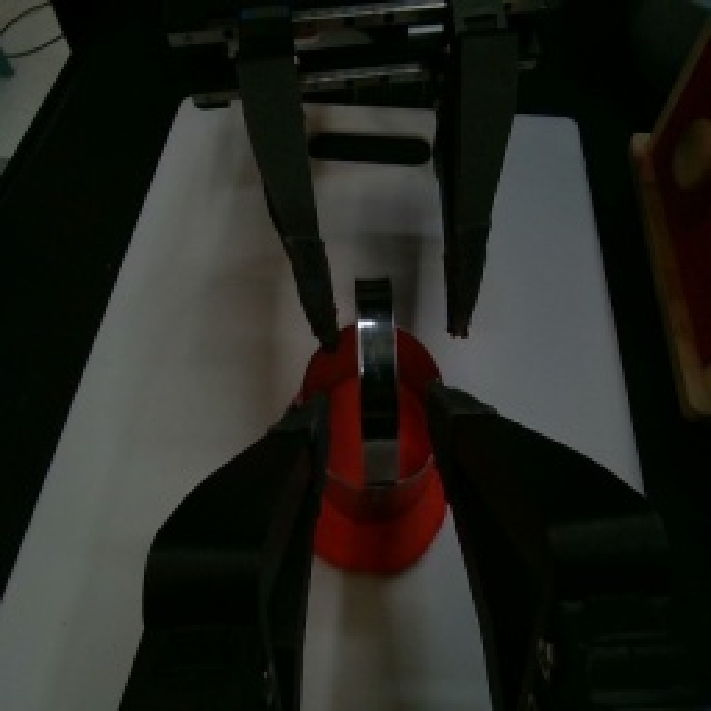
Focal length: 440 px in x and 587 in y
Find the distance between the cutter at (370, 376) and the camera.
Estimated at 14.5 cm.
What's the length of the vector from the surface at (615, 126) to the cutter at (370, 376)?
Looks like 26.4 cm.
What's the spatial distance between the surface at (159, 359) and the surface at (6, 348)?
Best guess: 8.6 cm.
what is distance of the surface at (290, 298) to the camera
It's roughly 24.6 cm from the lens.
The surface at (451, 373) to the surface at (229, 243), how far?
My estimate is 14.4 cm.
